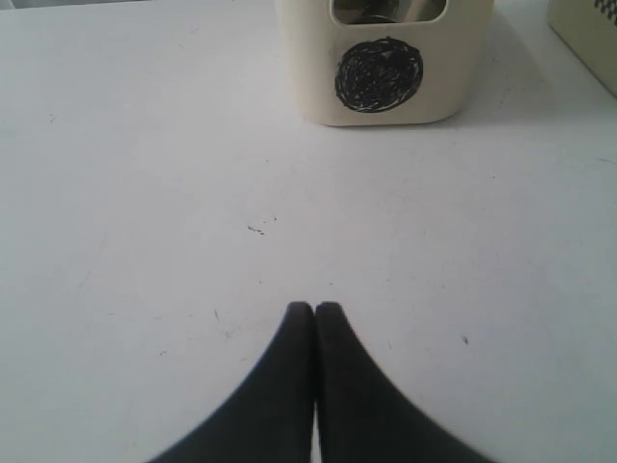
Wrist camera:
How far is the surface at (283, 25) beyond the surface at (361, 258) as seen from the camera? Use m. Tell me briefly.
Looks like 0.048 metres.
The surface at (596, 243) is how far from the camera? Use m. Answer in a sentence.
Its depth is about 0.298 metres.
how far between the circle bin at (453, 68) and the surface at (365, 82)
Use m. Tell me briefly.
0.065 metres or so.
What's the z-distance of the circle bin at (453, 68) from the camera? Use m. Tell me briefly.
Estimated at 0.356 metres.
